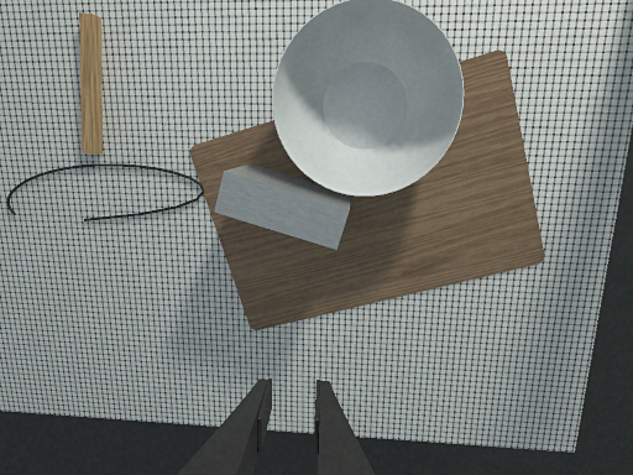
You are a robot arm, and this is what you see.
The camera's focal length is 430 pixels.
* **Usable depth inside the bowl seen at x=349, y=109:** 9.2 cm
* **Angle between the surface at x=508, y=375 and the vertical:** 90 deg
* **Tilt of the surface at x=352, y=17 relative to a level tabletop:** 66 deg
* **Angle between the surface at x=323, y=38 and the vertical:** 30 deg
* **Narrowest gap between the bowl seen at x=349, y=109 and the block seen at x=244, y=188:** 1.0 cm
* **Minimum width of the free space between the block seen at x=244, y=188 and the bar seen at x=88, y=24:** 21.5 cm
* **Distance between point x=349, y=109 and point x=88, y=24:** 36.2 cm
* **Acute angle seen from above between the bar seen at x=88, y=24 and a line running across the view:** 84 deg
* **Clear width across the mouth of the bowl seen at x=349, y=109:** 21.3 cm
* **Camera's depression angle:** 76 deg
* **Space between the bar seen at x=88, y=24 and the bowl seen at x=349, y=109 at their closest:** 27.0 cm
